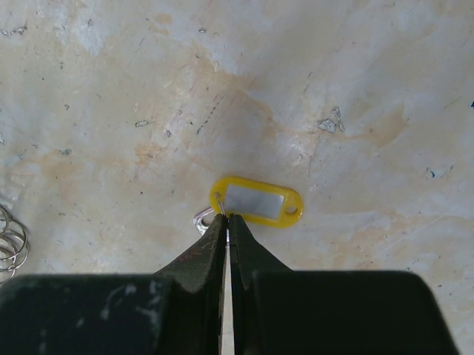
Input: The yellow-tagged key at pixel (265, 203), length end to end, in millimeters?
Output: 49 millimeters.
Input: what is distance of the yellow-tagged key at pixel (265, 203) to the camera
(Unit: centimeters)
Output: 15.0 centimeters.
